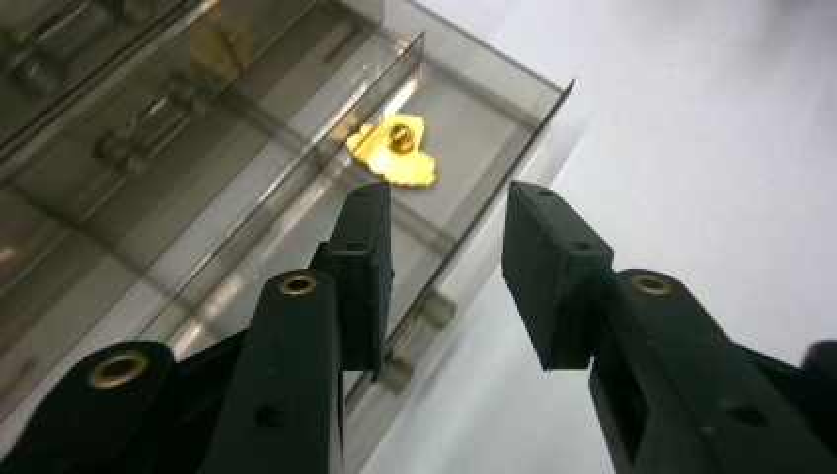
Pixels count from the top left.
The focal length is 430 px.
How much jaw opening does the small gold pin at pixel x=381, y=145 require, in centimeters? 3.0
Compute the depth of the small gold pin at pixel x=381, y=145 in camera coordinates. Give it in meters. 0.185
